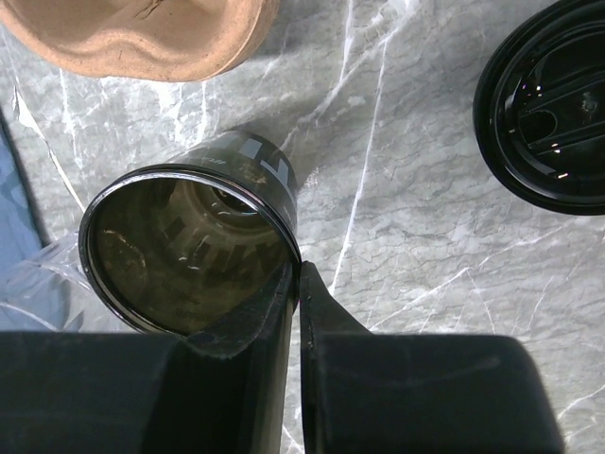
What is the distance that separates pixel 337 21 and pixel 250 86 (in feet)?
0.187

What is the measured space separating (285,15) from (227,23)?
0.228 ft

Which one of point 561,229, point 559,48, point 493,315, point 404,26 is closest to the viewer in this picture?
point 559,48

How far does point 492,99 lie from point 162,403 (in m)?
0.177

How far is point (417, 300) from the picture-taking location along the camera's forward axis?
0.268m

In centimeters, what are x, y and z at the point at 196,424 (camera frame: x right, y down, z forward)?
(-1.1, 2.0, 3.7)

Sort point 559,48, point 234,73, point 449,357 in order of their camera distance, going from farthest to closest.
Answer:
point 234,73 > point 559,48 > point 449,357

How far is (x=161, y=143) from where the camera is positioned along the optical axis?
0.229m

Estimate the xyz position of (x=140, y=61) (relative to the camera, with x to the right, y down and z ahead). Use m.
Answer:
(-0.063, -0.061, 0.137)

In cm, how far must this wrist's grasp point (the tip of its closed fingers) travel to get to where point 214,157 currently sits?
5.9

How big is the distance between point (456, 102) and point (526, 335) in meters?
0.185

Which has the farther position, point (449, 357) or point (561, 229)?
point (561, 229)

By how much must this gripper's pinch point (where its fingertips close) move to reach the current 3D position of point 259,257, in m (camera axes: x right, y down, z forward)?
(-0.023, 0.000, 0.058)

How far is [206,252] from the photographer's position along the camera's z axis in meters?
0.203

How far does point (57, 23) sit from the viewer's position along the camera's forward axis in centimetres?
14.2

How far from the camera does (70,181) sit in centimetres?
25.0

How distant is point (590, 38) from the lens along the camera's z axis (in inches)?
6.05

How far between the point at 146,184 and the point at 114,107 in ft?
0.279

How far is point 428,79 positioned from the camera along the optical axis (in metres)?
0.194

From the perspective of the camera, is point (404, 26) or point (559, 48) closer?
point (559, 48)

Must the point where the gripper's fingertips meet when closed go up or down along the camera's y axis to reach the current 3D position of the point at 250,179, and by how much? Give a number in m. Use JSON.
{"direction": "up", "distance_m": 0.037}

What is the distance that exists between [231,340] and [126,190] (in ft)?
0.351

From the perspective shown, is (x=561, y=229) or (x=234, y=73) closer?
(x=234, y=73)

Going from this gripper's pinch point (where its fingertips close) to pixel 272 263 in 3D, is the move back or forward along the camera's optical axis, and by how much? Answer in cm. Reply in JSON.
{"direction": "forward", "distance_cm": 4.7}

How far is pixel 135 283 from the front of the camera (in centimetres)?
17.2

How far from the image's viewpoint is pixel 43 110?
22.6 cm

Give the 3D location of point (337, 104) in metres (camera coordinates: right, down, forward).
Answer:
(0.016, -0.067, 0.205)
